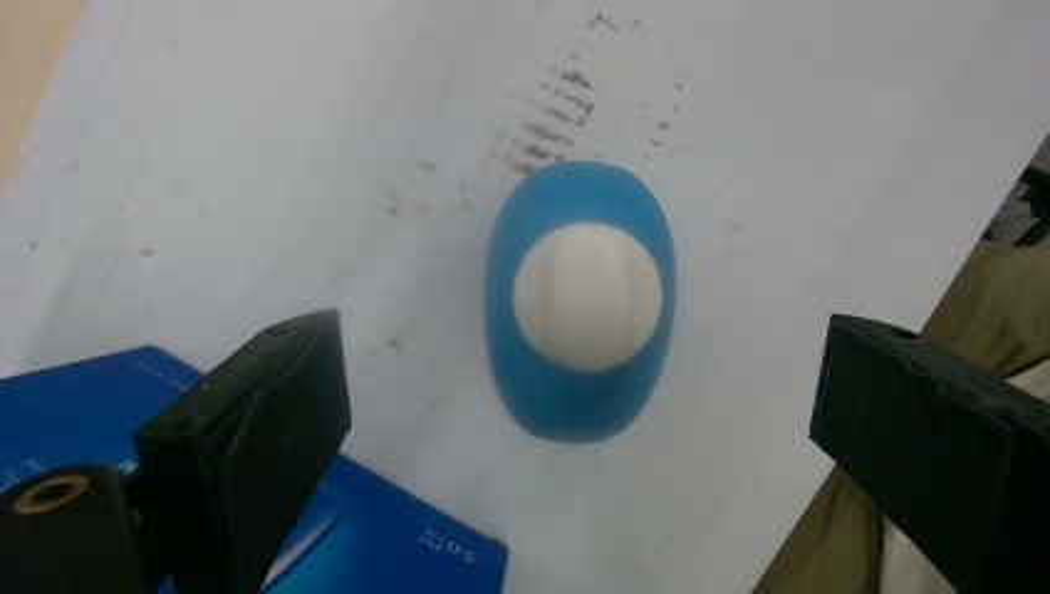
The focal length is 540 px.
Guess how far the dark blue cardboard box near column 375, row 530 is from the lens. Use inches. ~10.7 inches
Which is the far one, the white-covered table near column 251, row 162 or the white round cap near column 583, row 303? the white-covered table
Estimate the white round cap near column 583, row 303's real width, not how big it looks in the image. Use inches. ~1.3 inches
